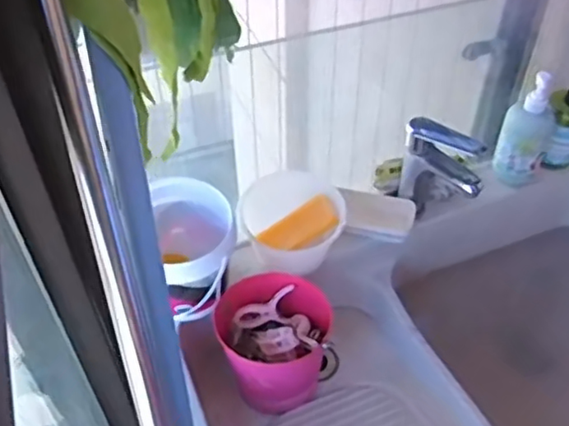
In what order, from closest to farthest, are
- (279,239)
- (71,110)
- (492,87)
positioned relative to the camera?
(71,110) < (279,239) < (492,87)

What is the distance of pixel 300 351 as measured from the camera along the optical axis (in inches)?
32.63

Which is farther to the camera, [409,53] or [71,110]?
[409,53]

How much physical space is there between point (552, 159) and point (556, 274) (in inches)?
7.86

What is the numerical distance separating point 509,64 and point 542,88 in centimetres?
14.4

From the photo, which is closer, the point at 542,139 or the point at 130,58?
the point at 130,58

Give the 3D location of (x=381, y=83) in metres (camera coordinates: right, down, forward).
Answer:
(0.166, -0.222, 1.054)

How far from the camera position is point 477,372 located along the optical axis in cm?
110.4

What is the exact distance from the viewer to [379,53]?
1.023 m

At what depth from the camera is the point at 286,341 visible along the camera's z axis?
0.818 meters

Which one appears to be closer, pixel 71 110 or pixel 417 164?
pixel 71 110

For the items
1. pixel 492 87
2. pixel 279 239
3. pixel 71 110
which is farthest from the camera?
pixel 492 87

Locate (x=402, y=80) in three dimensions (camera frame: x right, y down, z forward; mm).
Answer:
(206, -232, 1073)

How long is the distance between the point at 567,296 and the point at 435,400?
38.1 centimetres

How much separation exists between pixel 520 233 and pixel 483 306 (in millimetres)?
146

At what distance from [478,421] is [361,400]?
16.4cm

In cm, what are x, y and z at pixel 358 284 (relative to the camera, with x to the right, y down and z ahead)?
(11.6, 11.2, 96.7)

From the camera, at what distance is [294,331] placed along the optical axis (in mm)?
820

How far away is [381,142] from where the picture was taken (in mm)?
1100

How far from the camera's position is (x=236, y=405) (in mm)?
852

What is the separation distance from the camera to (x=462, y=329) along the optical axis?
1.111 m

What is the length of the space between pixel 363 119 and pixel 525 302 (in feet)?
1.403

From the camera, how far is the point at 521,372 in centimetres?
107.9
